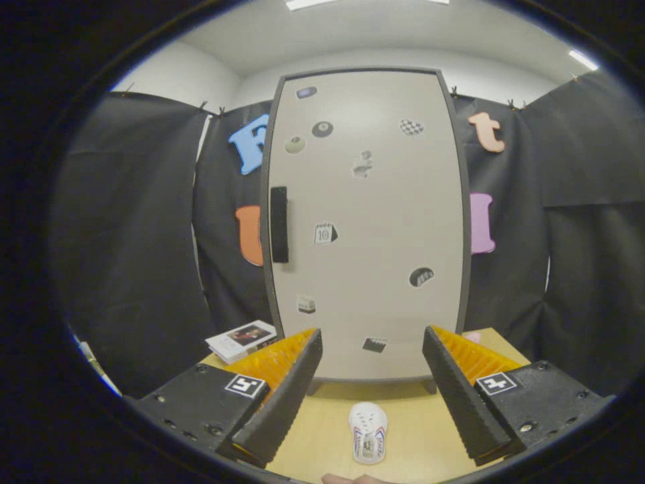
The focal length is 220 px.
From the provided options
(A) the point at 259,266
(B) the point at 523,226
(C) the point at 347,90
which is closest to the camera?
(C) the point at 347,90

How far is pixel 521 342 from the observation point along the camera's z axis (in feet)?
2.153

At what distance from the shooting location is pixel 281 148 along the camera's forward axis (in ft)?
1.262

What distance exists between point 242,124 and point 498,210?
1.422 m

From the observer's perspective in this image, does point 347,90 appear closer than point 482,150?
Yes

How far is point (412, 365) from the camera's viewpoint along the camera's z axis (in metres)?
0.348

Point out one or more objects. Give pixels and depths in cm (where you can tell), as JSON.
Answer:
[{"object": "shoe cabinet", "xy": [367, 222], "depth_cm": 35.4}, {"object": "small white shoe", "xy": [367, 431]}, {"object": "flat booklet", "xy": [240, 339]}, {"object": "pale wooden table", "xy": [325, 429]}]

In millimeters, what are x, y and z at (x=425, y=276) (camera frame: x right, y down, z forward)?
(170, 66, 334)

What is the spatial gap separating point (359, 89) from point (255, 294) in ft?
3.557

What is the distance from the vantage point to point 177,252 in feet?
3.450

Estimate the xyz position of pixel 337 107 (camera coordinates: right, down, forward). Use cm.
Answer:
(1.4, -30.0, 35.5)

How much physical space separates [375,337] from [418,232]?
23.3cm

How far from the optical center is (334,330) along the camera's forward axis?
0.380 meters

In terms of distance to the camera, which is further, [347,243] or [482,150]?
[482,150]

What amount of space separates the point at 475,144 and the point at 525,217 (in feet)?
1.445

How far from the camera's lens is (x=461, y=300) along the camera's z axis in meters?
0.317

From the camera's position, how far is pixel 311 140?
14.58 inches

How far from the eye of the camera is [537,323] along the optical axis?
0.624m
